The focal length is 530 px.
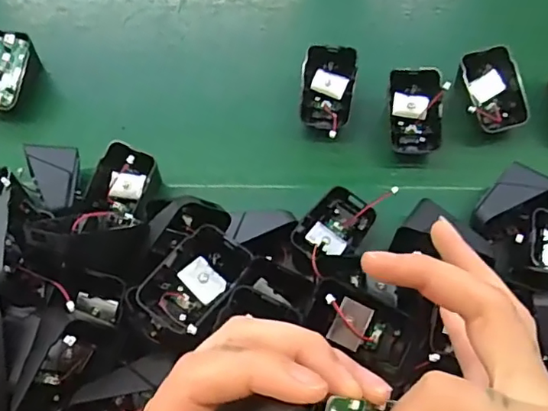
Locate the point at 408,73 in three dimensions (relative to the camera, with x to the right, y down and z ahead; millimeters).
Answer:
(110, -107, 435)

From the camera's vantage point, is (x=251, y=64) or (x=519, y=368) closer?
(x=519, y=368)

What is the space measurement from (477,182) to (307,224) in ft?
0.502

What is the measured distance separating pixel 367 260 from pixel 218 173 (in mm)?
258

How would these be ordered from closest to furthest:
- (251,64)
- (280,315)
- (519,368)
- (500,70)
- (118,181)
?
(519,368) < (280,315) < (118,181) < (500,70) < (251,64)

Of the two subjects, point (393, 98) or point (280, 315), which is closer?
point (280, 315)

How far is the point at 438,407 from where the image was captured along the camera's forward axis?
17.8 centimetres

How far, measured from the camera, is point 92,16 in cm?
52.1

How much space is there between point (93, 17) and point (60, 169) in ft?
0.638

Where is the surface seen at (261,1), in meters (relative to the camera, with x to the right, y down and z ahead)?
(-0.013, -0.200, 0.525)

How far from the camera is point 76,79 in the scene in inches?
19.45

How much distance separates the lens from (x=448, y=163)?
0.448 metres

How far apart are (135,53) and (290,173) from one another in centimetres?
19.1

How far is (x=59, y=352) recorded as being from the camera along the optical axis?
314mm

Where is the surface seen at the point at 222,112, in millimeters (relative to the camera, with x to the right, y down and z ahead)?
(-46, -83, 477)

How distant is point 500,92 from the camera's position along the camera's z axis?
45.2cm

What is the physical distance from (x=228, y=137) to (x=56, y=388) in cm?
24.2

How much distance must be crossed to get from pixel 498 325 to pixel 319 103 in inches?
11.64

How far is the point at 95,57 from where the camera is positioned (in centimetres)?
50.3

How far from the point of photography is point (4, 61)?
46.4 cm

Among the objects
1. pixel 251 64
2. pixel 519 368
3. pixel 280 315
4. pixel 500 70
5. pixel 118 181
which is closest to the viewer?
pixel 519 368

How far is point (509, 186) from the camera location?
389 mm
